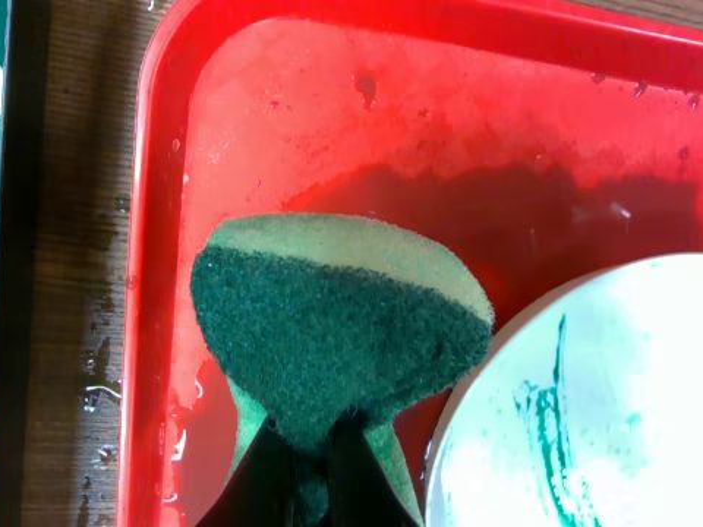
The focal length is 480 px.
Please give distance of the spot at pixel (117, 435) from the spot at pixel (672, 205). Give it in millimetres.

It's about 232 millimetres.

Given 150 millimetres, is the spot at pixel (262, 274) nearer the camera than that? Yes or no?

yes

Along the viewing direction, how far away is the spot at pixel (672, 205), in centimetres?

About 19.7 centimetres from the camera.

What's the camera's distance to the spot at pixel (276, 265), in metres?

0.075 metres from the camera.

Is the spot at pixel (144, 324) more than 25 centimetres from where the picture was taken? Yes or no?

no

